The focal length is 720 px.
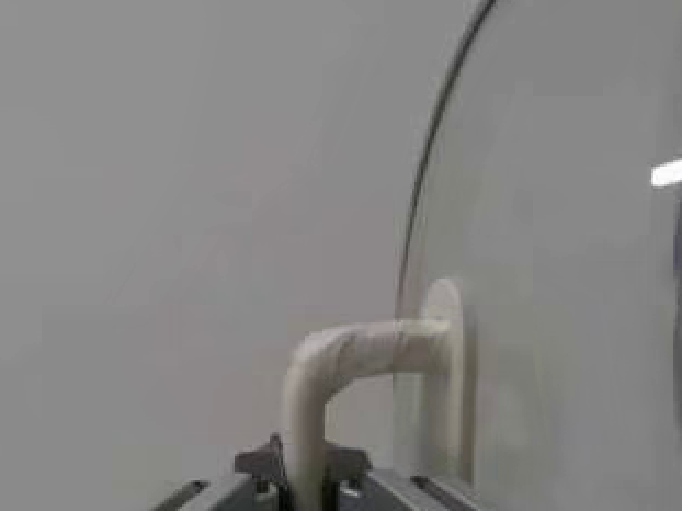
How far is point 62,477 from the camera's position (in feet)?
1.726

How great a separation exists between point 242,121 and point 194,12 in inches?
3.73

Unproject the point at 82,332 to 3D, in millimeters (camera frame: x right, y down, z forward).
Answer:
(-200, 59, 536)

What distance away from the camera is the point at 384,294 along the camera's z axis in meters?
0.548

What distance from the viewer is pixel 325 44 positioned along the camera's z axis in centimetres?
56.6

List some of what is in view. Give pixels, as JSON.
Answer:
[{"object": "bent handle", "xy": [351, 358]}, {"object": "glass cover", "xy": [582, 325]}]

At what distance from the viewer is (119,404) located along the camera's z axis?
1.756 ft

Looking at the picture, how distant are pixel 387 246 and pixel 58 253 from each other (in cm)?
25.2

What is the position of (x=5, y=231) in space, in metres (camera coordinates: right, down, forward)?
(-0.261, -0.019, 0.536)

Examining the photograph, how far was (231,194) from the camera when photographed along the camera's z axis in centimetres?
55.2

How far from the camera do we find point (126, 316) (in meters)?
0.540

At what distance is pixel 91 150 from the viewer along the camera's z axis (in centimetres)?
54.6

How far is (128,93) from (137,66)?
22 millimetres

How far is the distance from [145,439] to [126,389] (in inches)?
1.63

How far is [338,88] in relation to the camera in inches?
22.24
